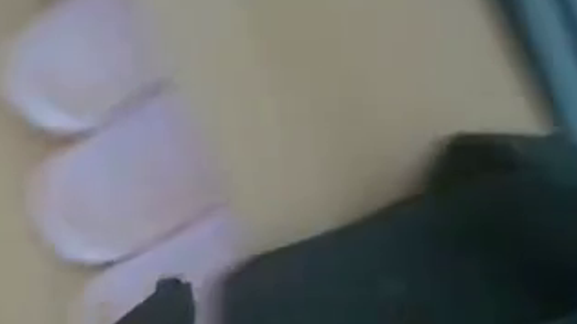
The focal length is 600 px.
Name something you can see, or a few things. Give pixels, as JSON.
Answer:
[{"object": "black slide", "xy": [488, 249]}]

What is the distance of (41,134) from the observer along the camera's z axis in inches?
15.02

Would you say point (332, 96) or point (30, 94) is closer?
point (332, 96)

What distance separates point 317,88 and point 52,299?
206 millimetres

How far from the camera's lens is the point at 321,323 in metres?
0.241

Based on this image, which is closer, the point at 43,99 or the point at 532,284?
the point at 532,284

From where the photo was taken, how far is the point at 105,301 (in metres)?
0.349

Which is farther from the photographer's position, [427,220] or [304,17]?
[304,17]

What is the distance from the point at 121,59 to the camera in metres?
0.402

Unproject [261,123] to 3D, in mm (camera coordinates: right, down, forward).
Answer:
(-14, -18, 289)

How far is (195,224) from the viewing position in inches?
15.05

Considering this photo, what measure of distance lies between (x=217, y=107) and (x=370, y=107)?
0.277ft

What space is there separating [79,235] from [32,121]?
0.274 feet

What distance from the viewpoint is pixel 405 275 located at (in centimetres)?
25.5

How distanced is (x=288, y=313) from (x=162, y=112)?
7.82 inches

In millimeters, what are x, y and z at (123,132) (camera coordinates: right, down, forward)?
(-107, -19, 383)

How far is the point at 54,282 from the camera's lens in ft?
1.169

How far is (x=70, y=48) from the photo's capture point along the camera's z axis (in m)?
0.394
